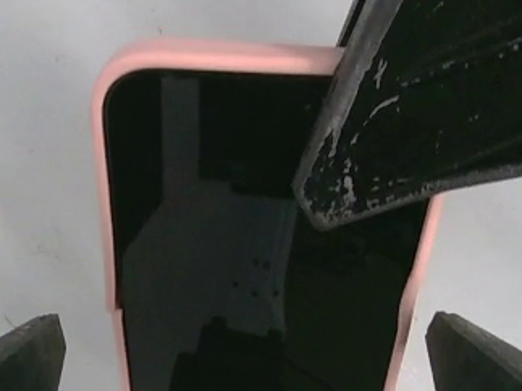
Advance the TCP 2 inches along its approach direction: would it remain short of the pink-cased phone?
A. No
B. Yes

A

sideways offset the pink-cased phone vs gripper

Left: 0.6 inches

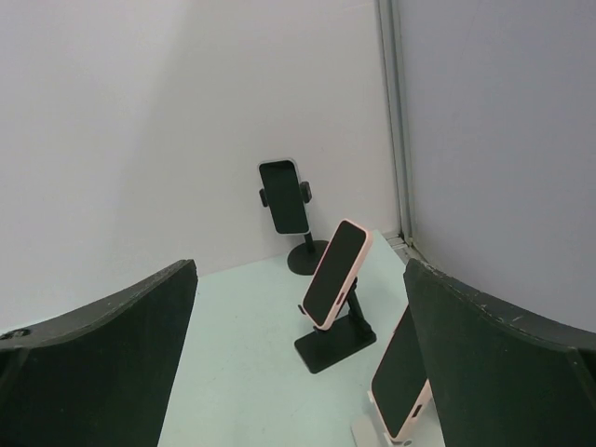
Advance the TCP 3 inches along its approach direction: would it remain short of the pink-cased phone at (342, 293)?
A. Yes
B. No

A

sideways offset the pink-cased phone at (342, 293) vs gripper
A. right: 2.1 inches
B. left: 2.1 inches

A

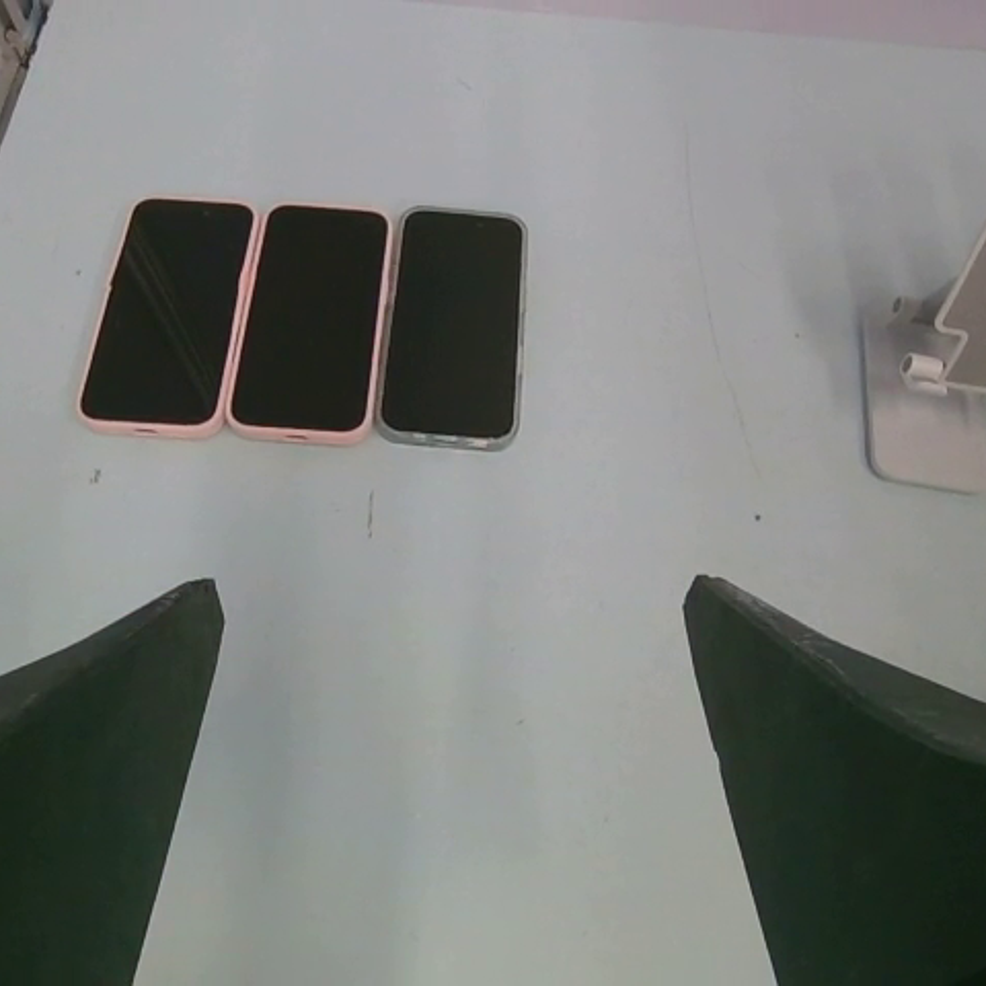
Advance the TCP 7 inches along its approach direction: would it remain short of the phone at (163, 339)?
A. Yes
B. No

A

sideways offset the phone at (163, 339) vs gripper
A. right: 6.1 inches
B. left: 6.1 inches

B

